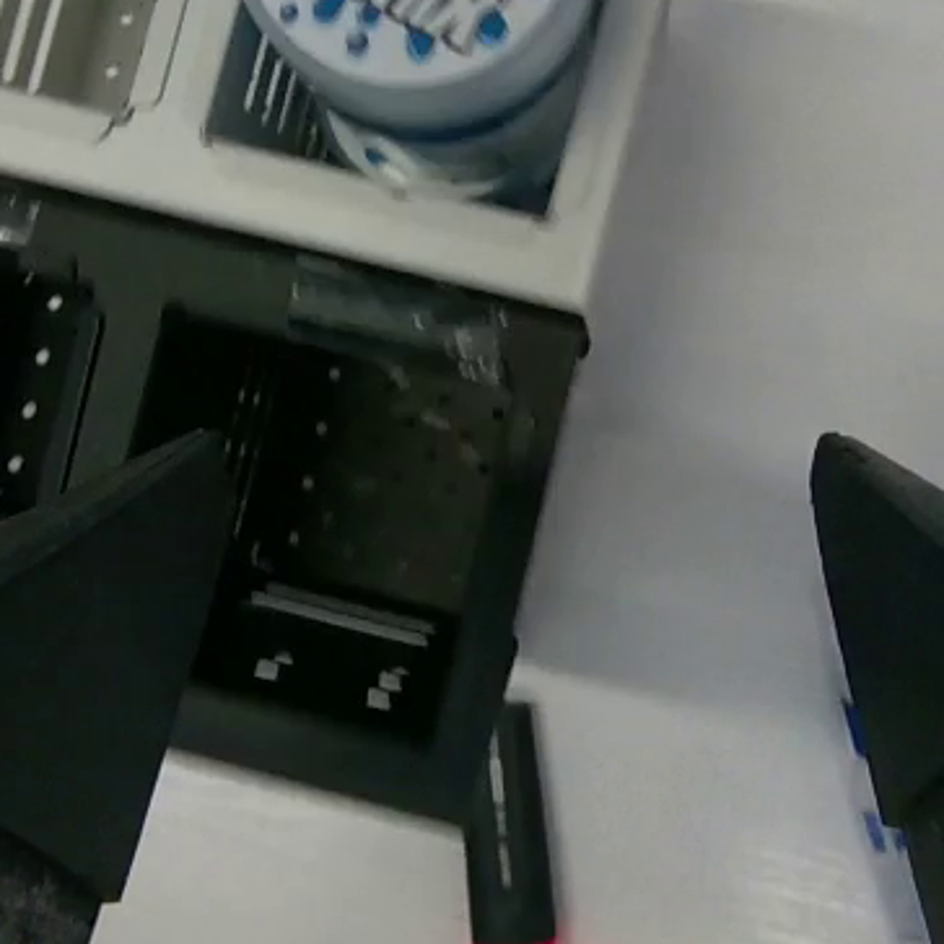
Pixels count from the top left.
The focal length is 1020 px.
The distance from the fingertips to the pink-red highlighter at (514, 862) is 0.22 m.
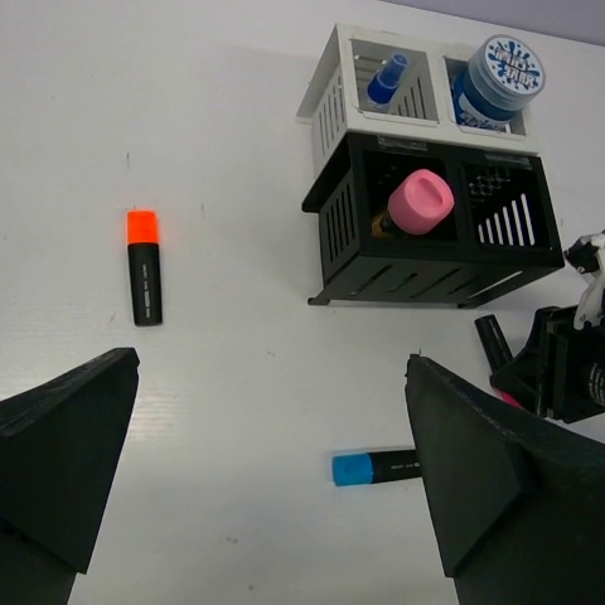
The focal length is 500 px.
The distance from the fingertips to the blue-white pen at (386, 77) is 0.34 m.
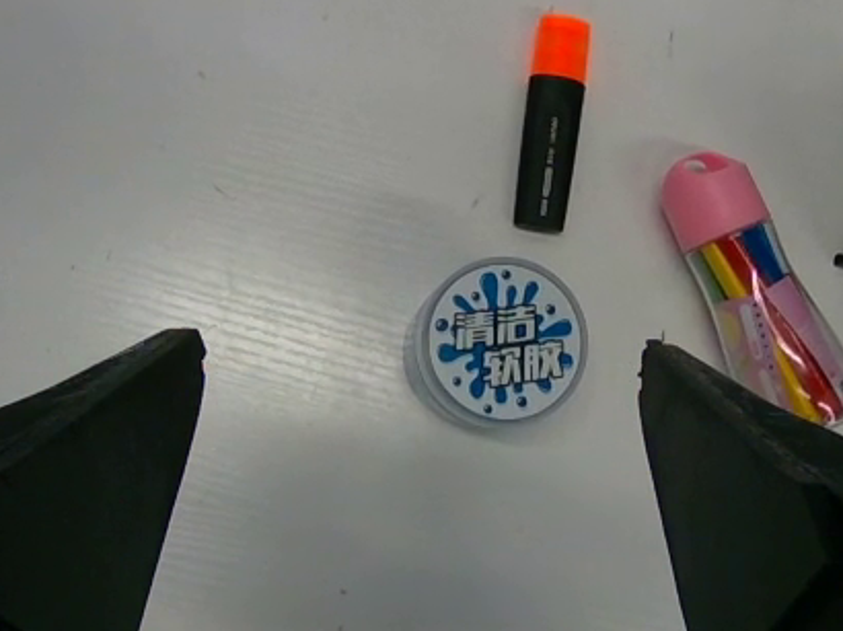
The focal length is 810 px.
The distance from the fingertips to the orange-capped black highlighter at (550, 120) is 0.25 m.
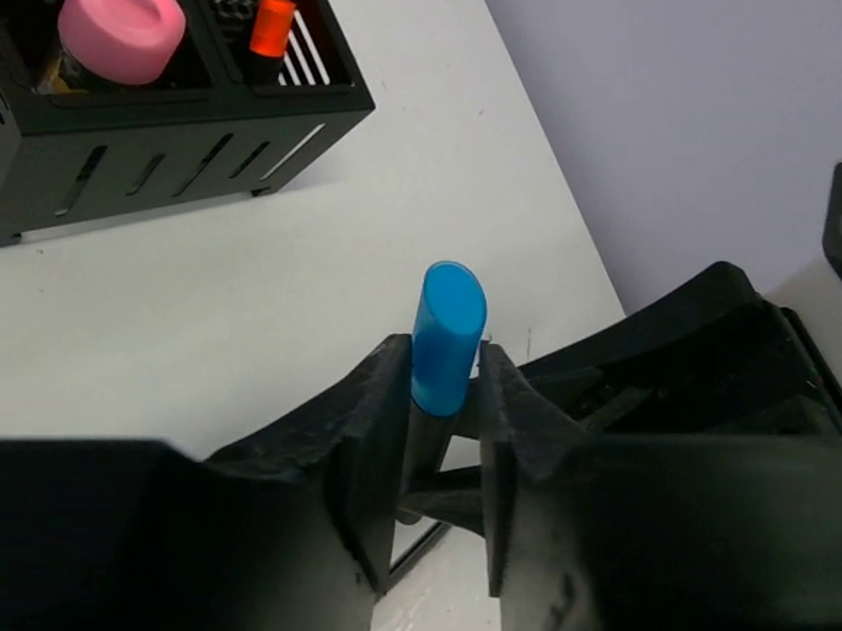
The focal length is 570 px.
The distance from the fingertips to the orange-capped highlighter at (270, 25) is 0.28 m.
